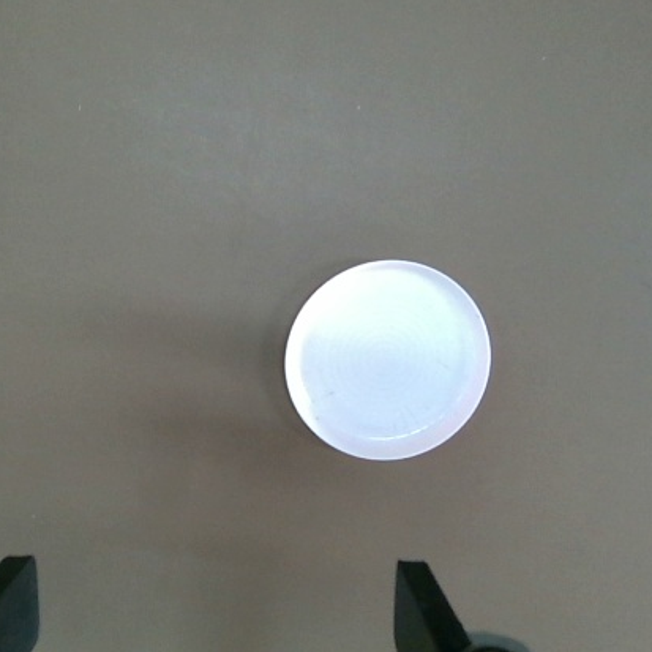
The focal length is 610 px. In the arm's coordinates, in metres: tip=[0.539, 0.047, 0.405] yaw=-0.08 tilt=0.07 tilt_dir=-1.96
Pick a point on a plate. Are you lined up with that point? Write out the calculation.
Plate: pixel (387, 359)
Going straight down, the gripper lands at: (255, 338)
Gap right in the picture ≈ 0.122 m
Gap up in the picture ≈ -0.020 m
Picture right, in the arm's axes = (cos(yaw), sin(yaw)) = (cos(-0.08), sin(-0.08)) = (0.997, -0.080)
Picture up, in the arm's axes = (-sin(yaw), cos(yaw)) = (0.080, 0.997)
Move = gap right × picture right + gap up × picture up = 0.122 × (0.997, -0.080) + (-0.020) × (0.080, 0.997) = (0.120, -0.030) m
Goal = tip + move = (0.539, 0.047) + (0.120, -0.030) = (0.659, 0.017) m
Distance to move = √(0.120² + (-0.030)²) = 0.124 m
Lined up (within 0.02 m)? 0.124 ≥ 0.02, so no
